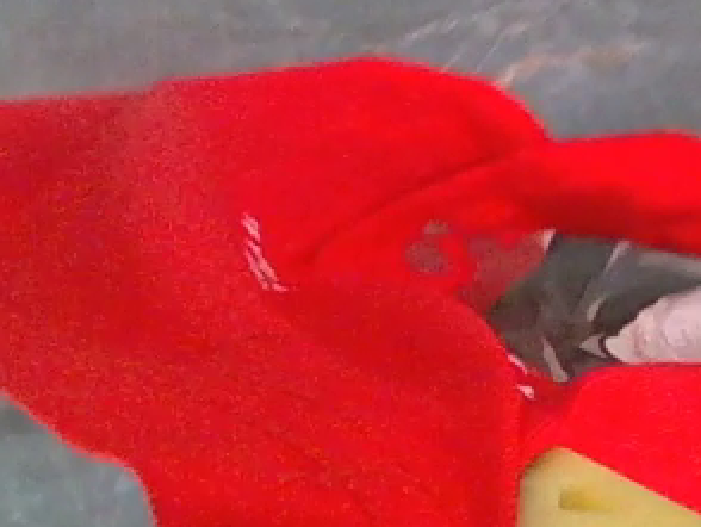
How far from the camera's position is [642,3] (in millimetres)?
446

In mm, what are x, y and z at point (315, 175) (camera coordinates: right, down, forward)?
(-12, -34, 363)

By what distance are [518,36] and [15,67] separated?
210 millimetres

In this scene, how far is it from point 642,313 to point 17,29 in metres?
0.27

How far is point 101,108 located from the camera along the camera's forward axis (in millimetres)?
342

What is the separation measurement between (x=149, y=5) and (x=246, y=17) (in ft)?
0.12

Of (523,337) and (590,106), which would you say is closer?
(523,337)

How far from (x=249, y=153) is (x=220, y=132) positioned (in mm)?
13

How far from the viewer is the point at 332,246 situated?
363mm

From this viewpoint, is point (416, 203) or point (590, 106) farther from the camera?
point (590, 106)

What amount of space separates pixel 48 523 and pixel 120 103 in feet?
0.48

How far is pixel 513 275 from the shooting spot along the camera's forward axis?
0.39 meters

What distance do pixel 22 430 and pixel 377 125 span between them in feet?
0.54

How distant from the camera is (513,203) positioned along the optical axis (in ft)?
1.28

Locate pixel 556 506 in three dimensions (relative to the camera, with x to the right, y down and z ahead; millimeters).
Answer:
(18, 21, 82)

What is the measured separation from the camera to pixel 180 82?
0.36m

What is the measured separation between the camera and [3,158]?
0.32m

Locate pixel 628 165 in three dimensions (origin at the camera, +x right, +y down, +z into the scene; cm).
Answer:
(12.5, -4.4, 41.0)

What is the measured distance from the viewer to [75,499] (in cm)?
35.0

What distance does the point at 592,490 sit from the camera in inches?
3.32
